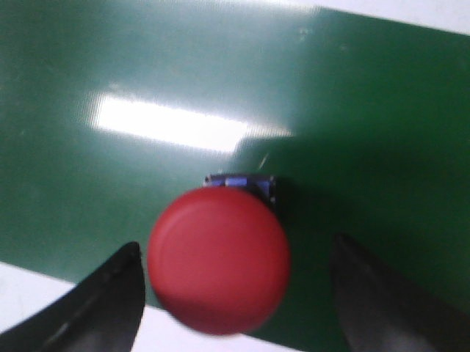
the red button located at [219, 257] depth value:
9 centimetres
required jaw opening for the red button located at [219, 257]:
4 centimetres
